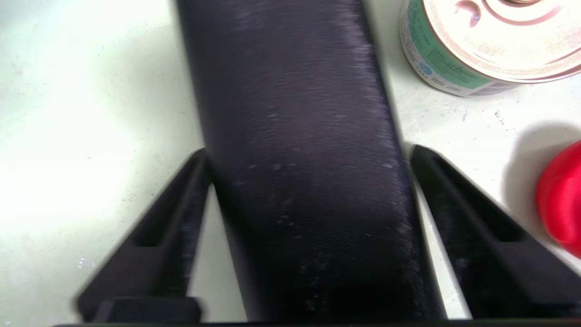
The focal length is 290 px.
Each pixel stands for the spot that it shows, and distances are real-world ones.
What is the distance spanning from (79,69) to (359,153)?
0.14m

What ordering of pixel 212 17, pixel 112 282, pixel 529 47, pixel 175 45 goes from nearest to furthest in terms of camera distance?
pixel 112 282 → pixel 529 47 → pixel 212 17 → pixel 175 45

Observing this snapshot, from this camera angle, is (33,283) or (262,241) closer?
(262,241)

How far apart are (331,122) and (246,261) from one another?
6.0cm

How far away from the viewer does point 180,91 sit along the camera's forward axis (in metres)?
0.14

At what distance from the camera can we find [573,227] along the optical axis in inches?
4.11

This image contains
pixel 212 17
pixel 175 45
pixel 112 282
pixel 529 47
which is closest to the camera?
pixel 112 282

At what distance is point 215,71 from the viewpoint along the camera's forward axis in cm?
11.2

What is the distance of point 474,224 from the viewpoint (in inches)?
3.25

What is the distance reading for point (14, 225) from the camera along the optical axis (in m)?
0.15

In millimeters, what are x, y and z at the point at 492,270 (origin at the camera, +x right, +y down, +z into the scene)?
(52, 27, 75)

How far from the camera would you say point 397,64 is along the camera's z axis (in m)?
0.13

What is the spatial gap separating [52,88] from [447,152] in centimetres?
19.2

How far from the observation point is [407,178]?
10.6cm

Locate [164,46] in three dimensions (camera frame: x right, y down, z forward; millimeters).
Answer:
(-60, -57, 139)

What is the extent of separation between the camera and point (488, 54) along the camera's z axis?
9.1 centimetres

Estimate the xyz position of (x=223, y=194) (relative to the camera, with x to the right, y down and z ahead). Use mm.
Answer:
(-26, 11, 113)

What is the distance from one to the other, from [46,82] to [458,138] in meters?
0.20

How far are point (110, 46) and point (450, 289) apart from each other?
0.20m

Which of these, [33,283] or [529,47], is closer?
[529,47]

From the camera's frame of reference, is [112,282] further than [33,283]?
No

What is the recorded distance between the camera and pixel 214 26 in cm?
11.1
